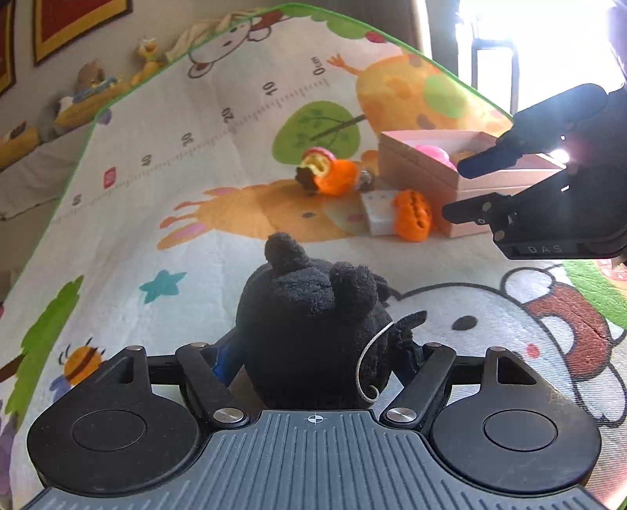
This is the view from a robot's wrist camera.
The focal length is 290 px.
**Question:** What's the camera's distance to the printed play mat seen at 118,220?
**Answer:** approximately 44.8 centimeters

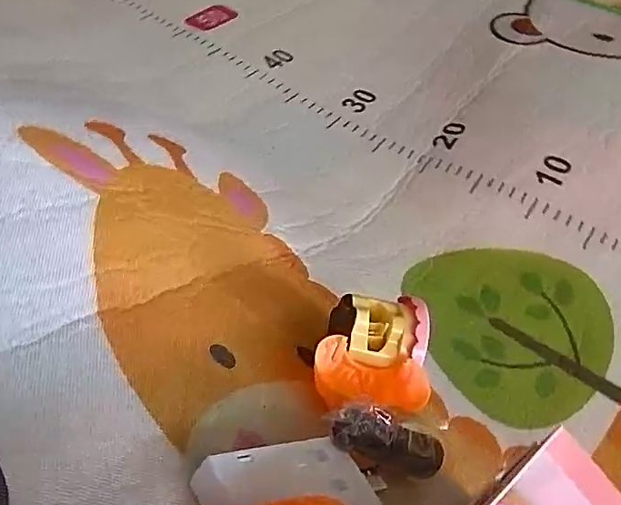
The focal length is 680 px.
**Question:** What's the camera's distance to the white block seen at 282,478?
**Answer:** approximately 24.7 centimeters

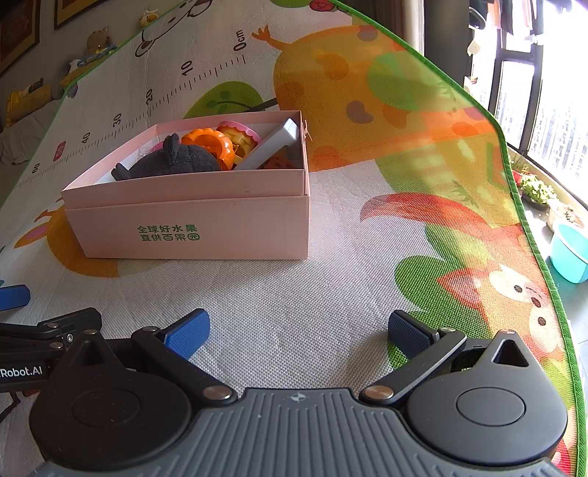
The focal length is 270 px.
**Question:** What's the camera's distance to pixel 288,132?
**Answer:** approximately 21.2 centimeters

